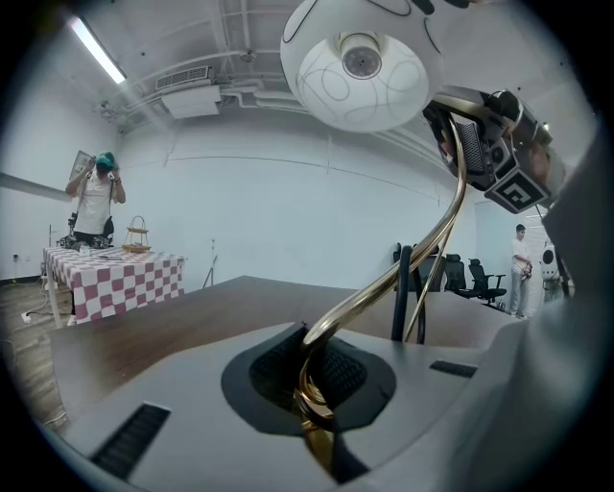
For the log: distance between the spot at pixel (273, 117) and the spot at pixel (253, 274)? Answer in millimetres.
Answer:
2355mm or so.
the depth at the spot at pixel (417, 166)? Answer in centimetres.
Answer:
The spot at pixel (417, 166) sits about 213.1cm away.
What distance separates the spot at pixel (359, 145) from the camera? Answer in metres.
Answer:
Maybe 1.962m.
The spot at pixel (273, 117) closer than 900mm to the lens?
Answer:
no
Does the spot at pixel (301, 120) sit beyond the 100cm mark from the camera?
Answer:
yes
